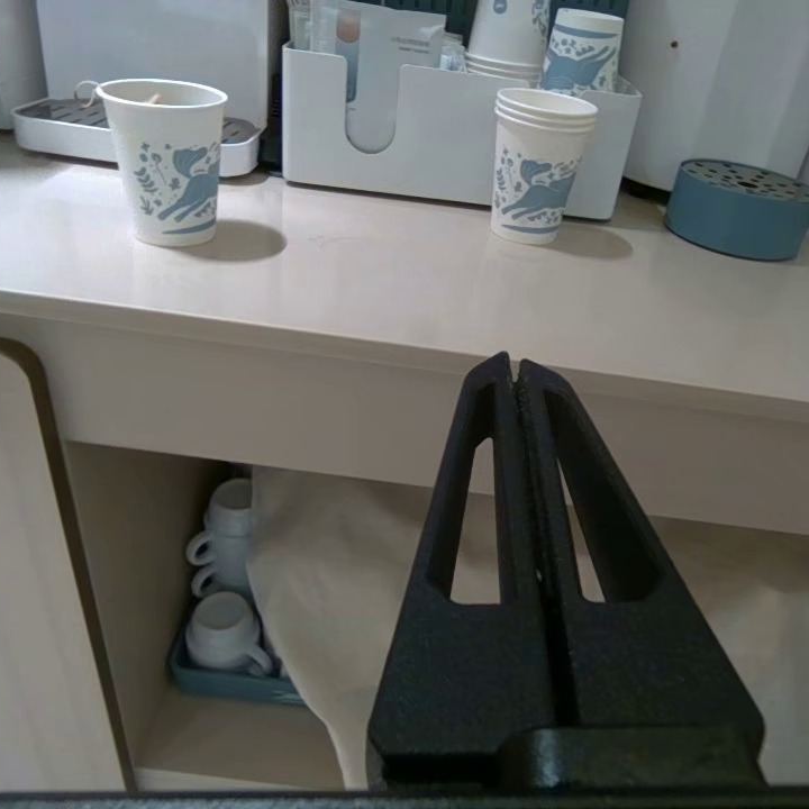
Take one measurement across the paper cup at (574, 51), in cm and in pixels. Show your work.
True span ≈ 5.6 cm
Edges: (547, 47), (618, 59)
Apparent span = √((618 - 547)² + (59 - 47)²) = 72 px
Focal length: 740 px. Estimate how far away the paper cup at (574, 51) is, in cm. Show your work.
Distance = focal length · true span / apparent span = 740 · 5.6 / 72 = 57.6 cm
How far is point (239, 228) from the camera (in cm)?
51.8
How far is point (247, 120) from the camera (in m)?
0.641
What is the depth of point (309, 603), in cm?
69.8
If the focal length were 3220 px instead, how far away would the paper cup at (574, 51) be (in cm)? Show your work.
Distance = focal length · true span / apparent span = 3220 · 5.6 / 72 = 250.4 cm
